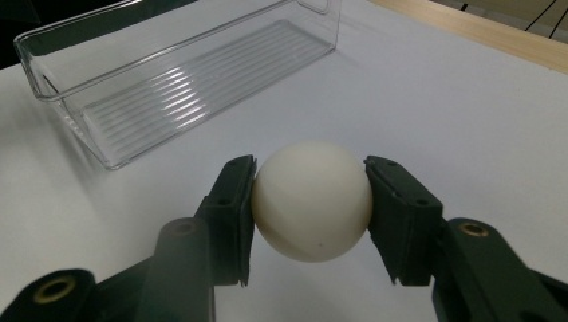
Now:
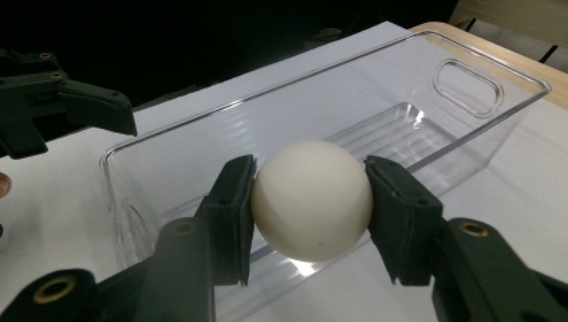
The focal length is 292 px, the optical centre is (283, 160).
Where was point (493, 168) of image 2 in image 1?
[340, 52]
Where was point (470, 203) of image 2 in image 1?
[319, 73]
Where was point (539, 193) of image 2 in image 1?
[366, 62]
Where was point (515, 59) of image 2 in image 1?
out of view
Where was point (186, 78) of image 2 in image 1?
hidden
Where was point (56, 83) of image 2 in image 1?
out of view
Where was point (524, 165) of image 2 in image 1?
[361, 48]
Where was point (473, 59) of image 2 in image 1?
out of view
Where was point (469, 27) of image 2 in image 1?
out of view
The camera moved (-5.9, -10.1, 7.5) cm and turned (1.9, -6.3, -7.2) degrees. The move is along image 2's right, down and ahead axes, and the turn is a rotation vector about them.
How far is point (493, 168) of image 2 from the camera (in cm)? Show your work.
Same point in image 1: (340, 52)
Lens distortion: small
Corrected for the turn = (340, 52) rotated by (-1.9, 6.3, 7.2) degrees = (386, 70)
Parallax in x = 386 − 493 = -107 px
Pixels from centre = 386 − 283 = 103 px
Depth = (focal length × move right − pixels from centre × move ahead) / parallax = (292 × (-5.9) − 103 × 7.5) / (-107) = (-1722.8 − 772.5) / (-107) = -2495.3 / (-107) = 23.3 cm
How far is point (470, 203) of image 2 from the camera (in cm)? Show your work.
Same point in image 1: (319, 73)
Lens distortion: small
Corrected for the turn = (319, 73) rotated by (-1.9, 6.3, 7.2) degrees = (362, 89)
Parallax in y = 89 − 203 = -114 px
Pixels from centre = 89 − 160 = -71 px
Depth = (focal length × move down − pixels from centre × move ahead) / parallax = (292 × (-10.1) − (-71) × 7.5) / (-114) = (-2949.2 − (-532.5)) / (-114) = -2416.7 / (-114) = 21.2 cm
